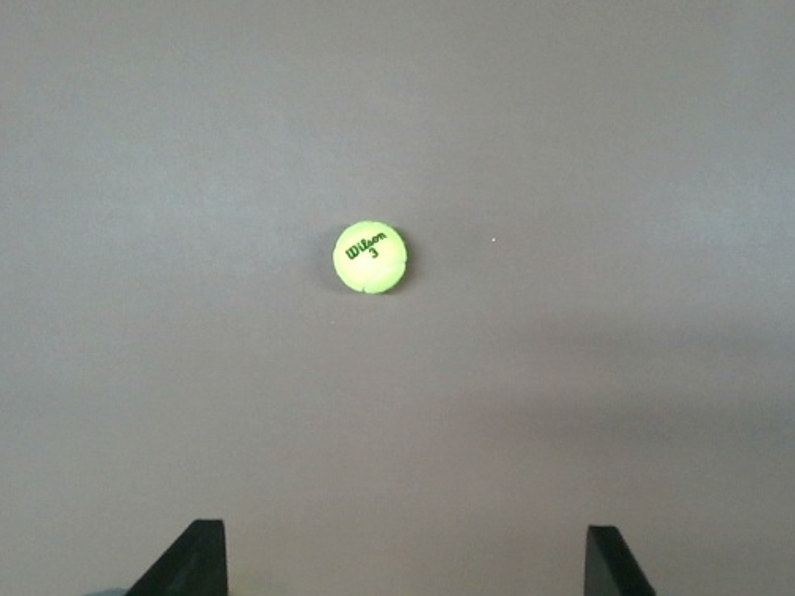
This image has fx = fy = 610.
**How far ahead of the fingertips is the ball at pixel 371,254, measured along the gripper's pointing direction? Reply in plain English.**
Counting only the direction the gripper points, the ball at pixel 371,254 is ahead of the jaw tips by 40.1 centimeters.

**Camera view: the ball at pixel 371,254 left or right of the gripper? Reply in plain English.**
Aligning the TCP with the ball at pixel 371,254 requires a shift to the left.

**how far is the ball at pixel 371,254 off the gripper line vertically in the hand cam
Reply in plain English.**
To line the gripper up with the ball at pixel 371,254 in its own frame, it must move 9.4 centimeters up.

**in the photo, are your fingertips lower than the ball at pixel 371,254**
Yes.

